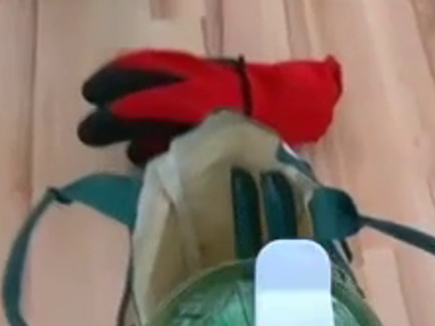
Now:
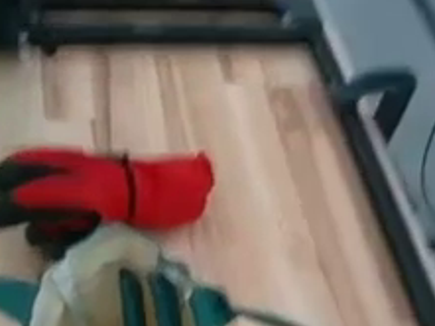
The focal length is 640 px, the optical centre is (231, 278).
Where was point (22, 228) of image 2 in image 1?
[123, 146]
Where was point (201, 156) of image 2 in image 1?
[329, 60]
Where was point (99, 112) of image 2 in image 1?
[210, 9]
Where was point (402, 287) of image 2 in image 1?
out of view
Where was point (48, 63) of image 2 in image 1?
out of view
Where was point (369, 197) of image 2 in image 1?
out of view
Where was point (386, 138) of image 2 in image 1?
out of view
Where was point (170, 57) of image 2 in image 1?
out of view
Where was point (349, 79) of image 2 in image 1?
out of view
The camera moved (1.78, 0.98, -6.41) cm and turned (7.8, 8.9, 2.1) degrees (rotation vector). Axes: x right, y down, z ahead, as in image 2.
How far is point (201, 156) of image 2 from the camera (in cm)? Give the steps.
Match in image 1: (329, 60)
Lens distortion: small
Without the rotation = (329, 60) rotated by (-7.8, -8.9, -2.1) degrees = (221, 154)
Shift in x = 221 - 201 = 20 px
Pixels from centre = 221 - 231 = -10 px
Depth = (focal length * move right - pixels from centre * move ahead) / shift = (640 * 1.78 - (-10) * (-6.41)) / 20 = (1139.2 - 64.1) / 20 = 1075.1 / 20 = 53.8 cm
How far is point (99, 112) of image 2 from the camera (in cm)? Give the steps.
Match in image 1: (210, 9)
Lens distortion: small
Without the rotation = (210, 9) rotated by (-7.8, -8.9, -2.1) degrees = (104, 106)
Shift in y = 106 - 112 = -6 px, too small to triangulate
Depth ≈ 62.4 cm
